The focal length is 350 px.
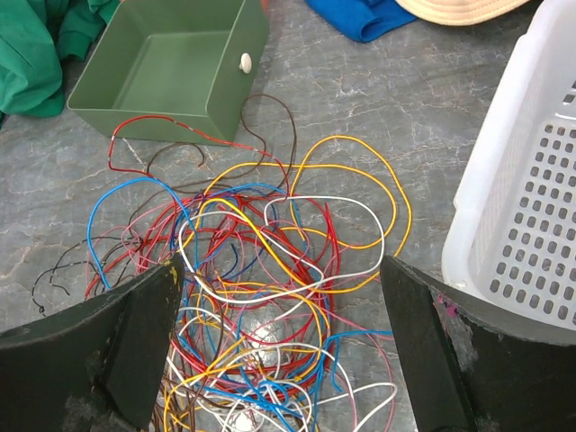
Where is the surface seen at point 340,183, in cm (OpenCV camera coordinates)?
(5.4, -3.4, 35.3)

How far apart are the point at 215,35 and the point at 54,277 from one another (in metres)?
0.37

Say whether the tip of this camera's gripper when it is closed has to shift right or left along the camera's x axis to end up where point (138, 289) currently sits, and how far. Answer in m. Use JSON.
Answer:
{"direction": "left", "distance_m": 0.043}

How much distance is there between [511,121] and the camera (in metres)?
0.23

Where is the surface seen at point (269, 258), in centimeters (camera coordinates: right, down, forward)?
(-1.6, 4.0, 34.0)

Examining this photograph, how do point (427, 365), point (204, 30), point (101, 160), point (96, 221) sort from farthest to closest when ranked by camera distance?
point (204, 30) → point (101, 160) → point (96, 221) → point (427, 365)

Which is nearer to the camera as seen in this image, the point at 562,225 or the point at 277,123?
the point at 562,225

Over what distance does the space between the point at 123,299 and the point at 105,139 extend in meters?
0.43

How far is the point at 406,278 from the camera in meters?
0.12

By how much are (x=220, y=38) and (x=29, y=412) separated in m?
0.50

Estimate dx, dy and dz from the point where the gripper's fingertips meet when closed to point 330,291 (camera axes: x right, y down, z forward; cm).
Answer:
(3.7, 3.8, 13.1)

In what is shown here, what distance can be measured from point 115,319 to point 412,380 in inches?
3.69

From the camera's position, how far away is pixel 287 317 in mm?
312

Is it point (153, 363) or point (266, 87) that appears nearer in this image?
point (153, 363)

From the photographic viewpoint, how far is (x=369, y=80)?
0.39 metres

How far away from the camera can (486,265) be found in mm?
285

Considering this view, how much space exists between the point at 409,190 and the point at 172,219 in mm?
248

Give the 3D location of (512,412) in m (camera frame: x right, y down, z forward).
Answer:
(0.043, 0.037, 0.066)

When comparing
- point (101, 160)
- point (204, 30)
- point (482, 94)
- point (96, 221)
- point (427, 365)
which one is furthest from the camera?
point (204, 30)

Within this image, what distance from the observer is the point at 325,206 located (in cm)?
34.6

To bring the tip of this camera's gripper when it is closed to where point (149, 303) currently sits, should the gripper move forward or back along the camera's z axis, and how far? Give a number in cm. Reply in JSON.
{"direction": "back", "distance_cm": 3.7}

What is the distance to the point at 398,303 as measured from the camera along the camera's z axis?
0.13 m

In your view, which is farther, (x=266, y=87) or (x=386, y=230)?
(x=266, y=87)

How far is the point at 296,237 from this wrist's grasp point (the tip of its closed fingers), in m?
0.19

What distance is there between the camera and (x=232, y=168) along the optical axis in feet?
1.28

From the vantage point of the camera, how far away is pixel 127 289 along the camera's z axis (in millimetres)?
107

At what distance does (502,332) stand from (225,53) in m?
0.37
